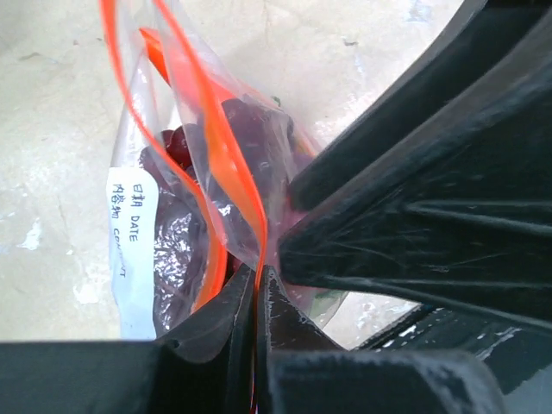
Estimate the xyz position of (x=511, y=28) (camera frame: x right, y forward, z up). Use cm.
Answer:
(5.8, 9.1, 4.4)

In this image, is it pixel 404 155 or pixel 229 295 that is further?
pixel 229 295

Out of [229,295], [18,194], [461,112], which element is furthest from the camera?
[18,194]

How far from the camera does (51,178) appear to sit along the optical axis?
13.15 inches

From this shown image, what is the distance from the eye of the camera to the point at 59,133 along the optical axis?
33.5 cm

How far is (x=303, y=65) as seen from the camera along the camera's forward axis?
35.9cm

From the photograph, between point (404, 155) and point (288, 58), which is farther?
point (288, 58)

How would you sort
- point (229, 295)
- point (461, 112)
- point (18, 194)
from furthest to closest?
point (18, 194) > point (229, 295) > point (461, 112)

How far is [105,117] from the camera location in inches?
13.36

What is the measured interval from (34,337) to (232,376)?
35.3 centimetres

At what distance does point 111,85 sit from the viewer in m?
0.340

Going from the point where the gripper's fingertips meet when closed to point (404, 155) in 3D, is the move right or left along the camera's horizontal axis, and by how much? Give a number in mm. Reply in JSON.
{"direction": "right", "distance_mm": 36}

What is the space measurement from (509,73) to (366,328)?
32.8cm

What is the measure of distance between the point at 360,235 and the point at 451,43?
58 millimetres

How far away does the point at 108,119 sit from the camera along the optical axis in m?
0.340

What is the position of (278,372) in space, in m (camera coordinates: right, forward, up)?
(0.000, 0.032, -0.014)

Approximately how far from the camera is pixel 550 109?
71mm

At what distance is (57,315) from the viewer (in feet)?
1.093

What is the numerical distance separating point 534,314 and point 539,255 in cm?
1.4

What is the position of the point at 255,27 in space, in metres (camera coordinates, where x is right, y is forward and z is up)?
(-0.019, 0.355, 0.171)

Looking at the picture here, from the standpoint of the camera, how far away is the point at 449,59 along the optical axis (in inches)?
3.96

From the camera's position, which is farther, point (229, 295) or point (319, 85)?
point (319, 85)

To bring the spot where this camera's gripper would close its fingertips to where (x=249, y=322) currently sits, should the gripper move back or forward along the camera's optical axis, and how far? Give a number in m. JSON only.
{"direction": "back", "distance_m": 0.054}

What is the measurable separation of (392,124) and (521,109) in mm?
38

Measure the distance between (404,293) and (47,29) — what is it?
385 millimetres

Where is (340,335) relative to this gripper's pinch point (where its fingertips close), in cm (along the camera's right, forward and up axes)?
(6.9, 21.3, -10.0)

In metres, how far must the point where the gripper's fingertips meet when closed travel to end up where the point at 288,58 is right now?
0.269
